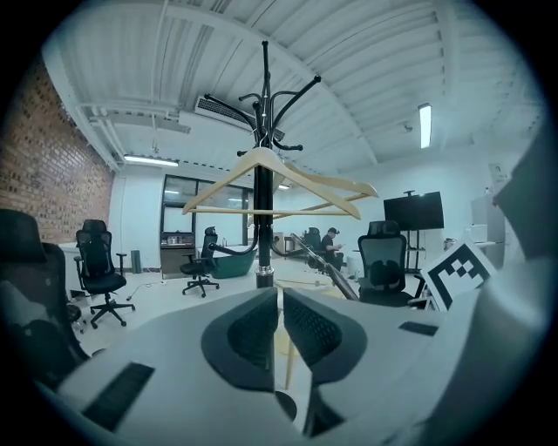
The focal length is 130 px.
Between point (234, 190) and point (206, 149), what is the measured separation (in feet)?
10.920

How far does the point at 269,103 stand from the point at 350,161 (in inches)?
258.10

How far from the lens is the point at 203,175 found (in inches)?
248.45

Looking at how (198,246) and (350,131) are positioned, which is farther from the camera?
(198,246)

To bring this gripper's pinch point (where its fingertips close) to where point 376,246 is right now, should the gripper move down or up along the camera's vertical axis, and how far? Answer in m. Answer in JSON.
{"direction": "down", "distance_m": 0.399}

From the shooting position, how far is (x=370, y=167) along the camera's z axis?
5.413m

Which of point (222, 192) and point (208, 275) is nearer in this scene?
point (208, 275)

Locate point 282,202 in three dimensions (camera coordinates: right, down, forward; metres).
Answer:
(0.152, -1.240, 9.344)

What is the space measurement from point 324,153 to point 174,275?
7.923 meters

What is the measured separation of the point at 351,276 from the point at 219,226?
6.924 m

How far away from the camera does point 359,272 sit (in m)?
4.636

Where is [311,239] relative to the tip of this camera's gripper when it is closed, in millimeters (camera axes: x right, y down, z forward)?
(1125, 650, 4674)

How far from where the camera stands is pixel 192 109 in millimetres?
2345

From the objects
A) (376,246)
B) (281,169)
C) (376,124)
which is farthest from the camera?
(376,124)

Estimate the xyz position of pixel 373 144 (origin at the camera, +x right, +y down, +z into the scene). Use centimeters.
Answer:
(356.8, -292.6, 411.0)

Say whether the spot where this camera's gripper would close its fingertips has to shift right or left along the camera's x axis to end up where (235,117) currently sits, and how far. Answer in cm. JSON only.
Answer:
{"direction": "left", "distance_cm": 109.7}

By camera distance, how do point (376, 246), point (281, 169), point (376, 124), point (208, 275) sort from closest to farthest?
point (281, 169)
point (376, 246)
point (376, 124)
point (208, 275)

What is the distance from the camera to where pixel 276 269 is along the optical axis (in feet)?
20.194

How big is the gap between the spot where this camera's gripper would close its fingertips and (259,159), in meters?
0.536

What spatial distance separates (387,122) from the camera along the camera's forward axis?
9.505 feet

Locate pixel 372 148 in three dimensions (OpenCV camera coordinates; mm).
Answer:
(3720, -2903, 4390)

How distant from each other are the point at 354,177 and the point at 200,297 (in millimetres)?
7927

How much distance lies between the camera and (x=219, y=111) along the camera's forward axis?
239.9cm

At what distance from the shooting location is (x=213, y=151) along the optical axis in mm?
4747

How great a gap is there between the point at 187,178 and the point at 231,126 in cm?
467.6

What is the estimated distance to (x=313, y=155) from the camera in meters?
5.515

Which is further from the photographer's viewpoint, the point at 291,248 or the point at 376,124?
the point at 291,248
